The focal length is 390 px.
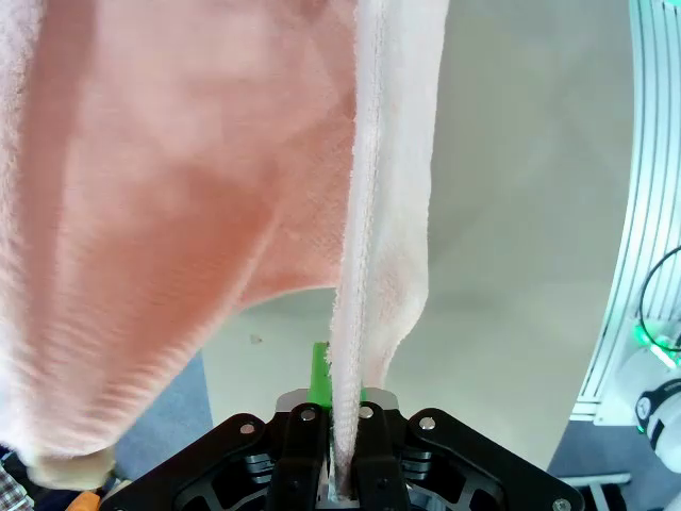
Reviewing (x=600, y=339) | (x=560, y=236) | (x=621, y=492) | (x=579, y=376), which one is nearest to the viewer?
(x=560, y=236)

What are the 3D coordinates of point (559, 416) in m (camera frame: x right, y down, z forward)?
(0.334, 0.236, 0.488)

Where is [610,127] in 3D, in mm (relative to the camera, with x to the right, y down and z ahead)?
(332, -165, 370)

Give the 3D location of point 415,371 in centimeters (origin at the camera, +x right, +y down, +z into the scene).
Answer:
(10.7, 15.3, 52.0)

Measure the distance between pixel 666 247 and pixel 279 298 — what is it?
67.3 centimetres

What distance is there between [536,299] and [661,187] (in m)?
0.347

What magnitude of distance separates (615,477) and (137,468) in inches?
122.92

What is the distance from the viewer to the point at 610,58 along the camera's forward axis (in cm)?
34.4

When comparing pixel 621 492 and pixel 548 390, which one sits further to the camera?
pixel 621 492

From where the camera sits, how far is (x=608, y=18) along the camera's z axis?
32.7 cm

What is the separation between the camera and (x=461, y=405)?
519 millimetres

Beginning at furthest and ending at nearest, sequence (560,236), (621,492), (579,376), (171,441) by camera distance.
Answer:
(171,441), (621,492), (579,376), (560,236)

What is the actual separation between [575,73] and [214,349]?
64.9cm

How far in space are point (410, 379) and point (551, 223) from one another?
28.6 centimetres

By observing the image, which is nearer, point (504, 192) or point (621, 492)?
point (504, 192)

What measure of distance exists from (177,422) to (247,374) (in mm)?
1727

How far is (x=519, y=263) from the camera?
44.6 centimetres

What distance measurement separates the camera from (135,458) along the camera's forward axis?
2211 millimetres

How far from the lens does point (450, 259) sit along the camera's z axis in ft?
1.528

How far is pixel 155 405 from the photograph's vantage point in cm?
195.1

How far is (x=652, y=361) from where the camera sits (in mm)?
508

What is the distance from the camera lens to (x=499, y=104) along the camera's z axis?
0.400m

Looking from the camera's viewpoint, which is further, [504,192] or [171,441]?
[171,441]
